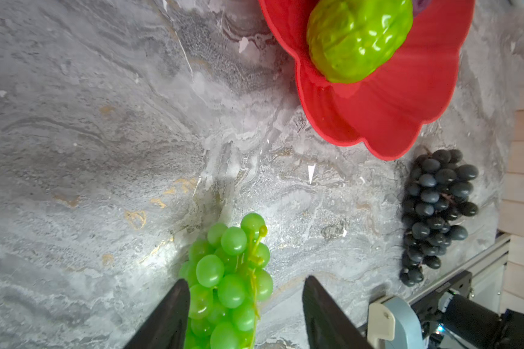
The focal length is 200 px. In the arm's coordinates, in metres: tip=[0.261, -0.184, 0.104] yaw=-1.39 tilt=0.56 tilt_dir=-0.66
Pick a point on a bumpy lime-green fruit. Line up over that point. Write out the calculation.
Bumpy lime-green fruit: at (362, 17)
Where the gripper would land: (211, 235)
Offset right in the picture: about 0.093 m
Offset up in the picture: about 0.140 m
Picture right, in the arm's axes = (cos(yaw), sin(yaw)) = (cos(-1.39), sin(-1.39)) = (0.180, -0.984)
Picture up, in the arm's axes = (-sin(yaw), cos(yaw)) = (0.984, 0.180)
Move = offset right * picture right + offset up * picture up = 0.093 * (0.180, -0.984) + 0.140 * (0.984, 0.180) = (0.155, -0.066) m
Goal = tip + move = (0.261, -0.184) + (0.155, -0.066) = (0.416, -0.250) m
Distance to move = sqrt(0.155^2 + (-0.066)^2) = 0.168 m
Lined up already (within 0.02 m)? 0.168 >= 0.02, so no
